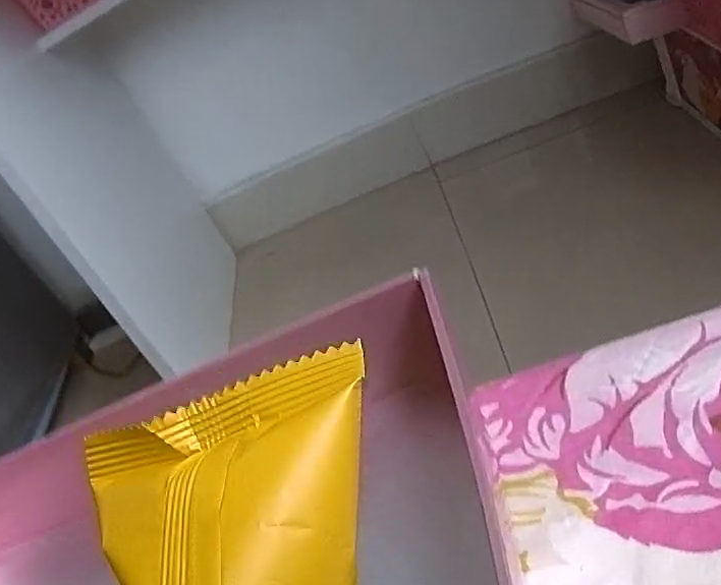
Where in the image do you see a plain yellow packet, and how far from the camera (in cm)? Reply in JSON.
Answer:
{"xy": [246, 553], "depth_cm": 10.6}

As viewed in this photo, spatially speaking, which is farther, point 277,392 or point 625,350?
point 625,350

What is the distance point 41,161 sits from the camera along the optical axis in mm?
690

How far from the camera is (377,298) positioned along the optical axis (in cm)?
25.2

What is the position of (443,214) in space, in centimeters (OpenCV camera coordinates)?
(11.0, -10.5, 100.5)

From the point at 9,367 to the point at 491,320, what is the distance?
0.597 meters

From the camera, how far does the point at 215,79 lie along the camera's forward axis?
102.5cm

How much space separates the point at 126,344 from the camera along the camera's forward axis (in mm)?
1071

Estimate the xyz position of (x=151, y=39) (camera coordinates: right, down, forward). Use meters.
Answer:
(-0.271, -0.355, 0.973)

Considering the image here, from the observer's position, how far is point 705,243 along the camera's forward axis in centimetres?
76.2

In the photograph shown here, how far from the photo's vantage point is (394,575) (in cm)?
21.3

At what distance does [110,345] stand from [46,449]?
0.846 m

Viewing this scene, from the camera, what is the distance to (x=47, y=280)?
1.079 m

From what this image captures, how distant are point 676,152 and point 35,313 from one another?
0.889m

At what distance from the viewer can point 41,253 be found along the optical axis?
3.482ft

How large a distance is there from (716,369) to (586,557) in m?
0.077

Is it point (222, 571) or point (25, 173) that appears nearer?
point (222, 571)

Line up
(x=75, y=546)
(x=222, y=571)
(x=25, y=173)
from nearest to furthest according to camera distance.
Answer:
(x=222, y=571)
(x=75, y=546)
(x=25, y=173)
